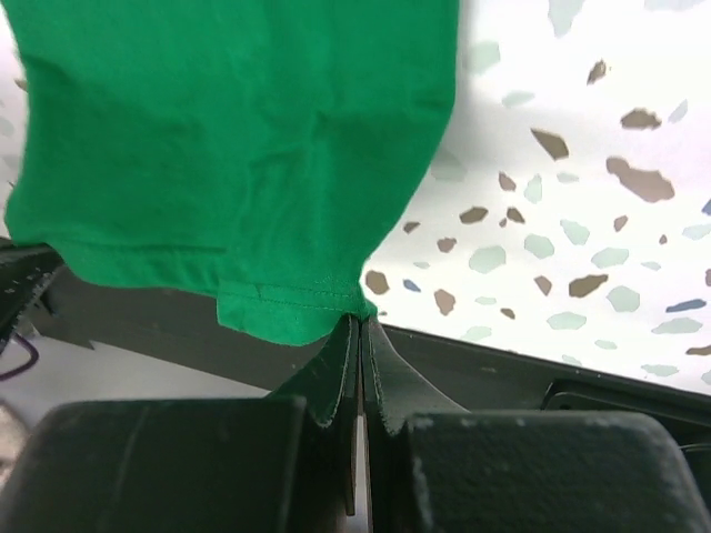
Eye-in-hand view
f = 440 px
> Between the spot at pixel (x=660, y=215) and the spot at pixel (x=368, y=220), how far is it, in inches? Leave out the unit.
4.9
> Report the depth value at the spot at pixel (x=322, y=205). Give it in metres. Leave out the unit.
0.189
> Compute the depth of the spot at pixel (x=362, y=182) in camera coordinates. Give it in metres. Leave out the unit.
0.187
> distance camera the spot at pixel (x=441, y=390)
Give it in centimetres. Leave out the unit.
30.3
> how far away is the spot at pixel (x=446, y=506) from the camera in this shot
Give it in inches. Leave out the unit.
1.1
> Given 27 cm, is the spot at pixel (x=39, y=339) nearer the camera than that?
nope
